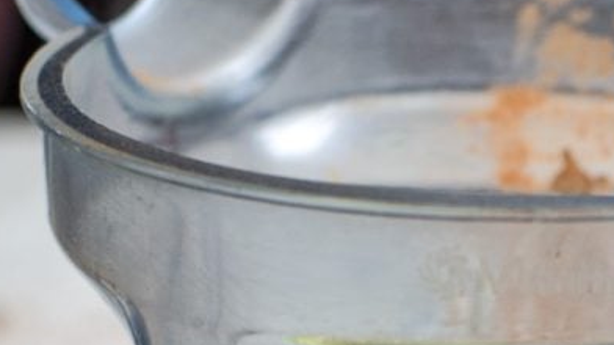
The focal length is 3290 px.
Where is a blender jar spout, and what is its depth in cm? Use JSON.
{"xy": [182, 24], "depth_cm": 51.6}
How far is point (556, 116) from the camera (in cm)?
52.9
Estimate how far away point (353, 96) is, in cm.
51.8
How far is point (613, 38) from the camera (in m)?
0.517
